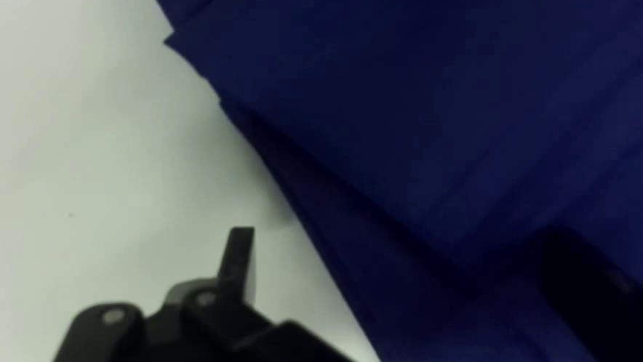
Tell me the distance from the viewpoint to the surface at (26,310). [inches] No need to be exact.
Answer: 8 in
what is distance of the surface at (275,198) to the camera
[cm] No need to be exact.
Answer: 18 cm
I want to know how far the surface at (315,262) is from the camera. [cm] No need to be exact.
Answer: 19 cm
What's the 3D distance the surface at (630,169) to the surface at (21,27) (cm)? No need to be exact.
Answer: 20 cm
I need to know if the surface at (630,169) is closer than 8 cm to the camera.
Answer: no
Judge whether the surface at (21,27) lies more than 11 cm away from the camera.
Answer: yes
